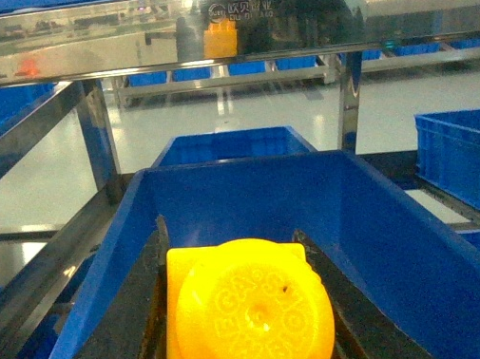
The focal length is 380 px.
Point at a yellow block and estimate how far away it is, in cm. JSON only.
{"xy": [251, 315], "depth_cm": 6.4}
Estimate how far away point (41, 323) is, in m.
0.630
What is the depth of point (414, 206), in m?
0.425
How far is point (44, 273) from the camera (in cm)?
68.5
